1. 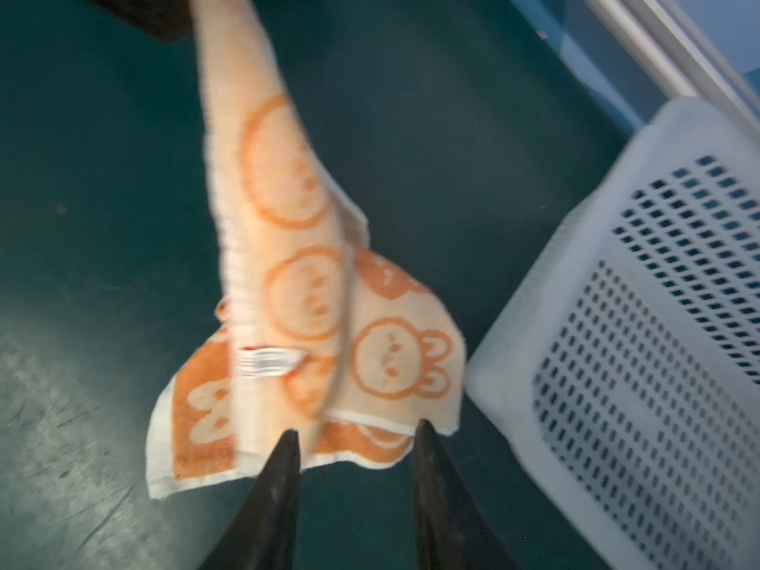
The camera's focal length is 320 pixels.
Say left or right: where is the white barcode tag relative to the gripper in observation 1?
Left
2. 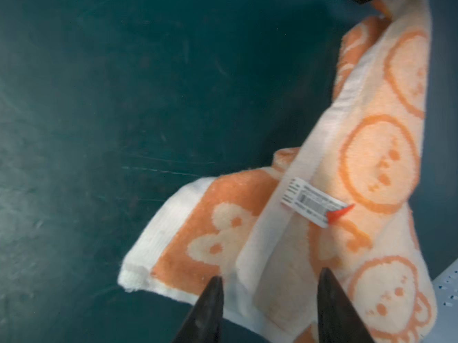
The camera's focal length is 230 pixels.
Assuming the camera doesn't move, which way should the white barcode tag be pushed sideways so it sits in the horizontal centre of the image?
Left
